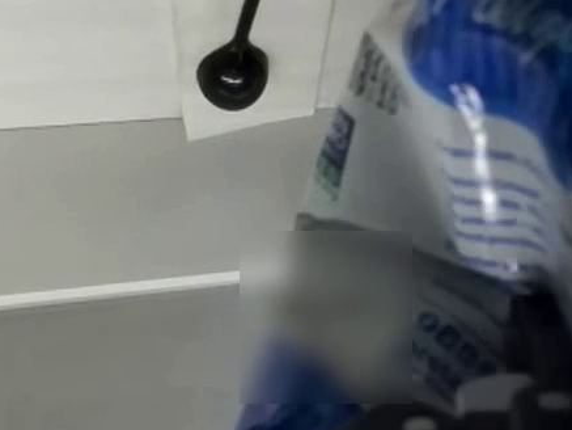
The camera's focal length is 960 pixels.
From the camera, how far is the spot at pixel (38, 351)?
21.2 in
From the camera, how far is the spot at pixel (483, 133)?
5.3 in
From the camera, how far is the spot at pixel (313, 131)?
23.8 in
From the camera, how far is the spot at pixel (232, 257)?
22.6 in
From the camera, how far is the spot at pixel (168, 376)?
21.5 in
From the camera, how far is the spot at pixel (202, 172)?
23.0 in
